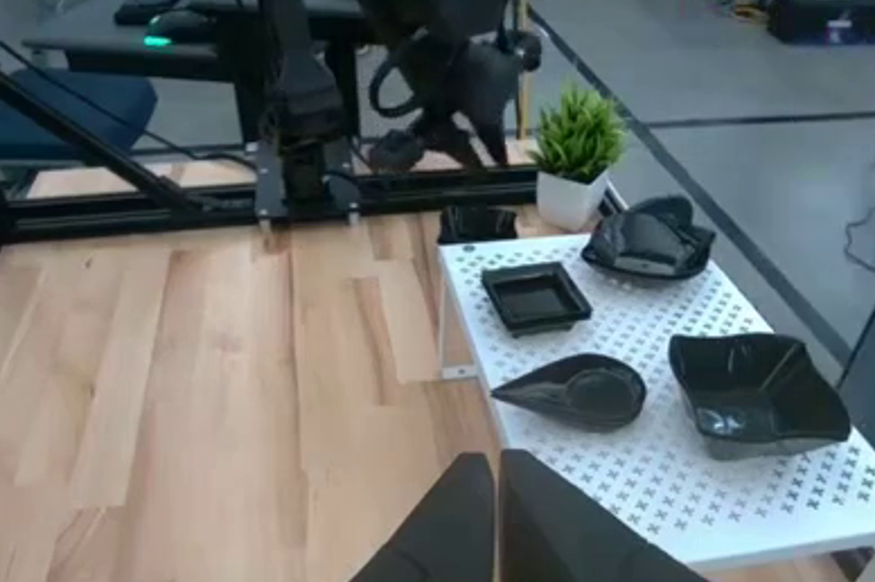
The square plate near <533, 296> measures 6.3 centimetres across.
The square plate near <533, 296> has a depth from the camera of 53.6 centimetres.
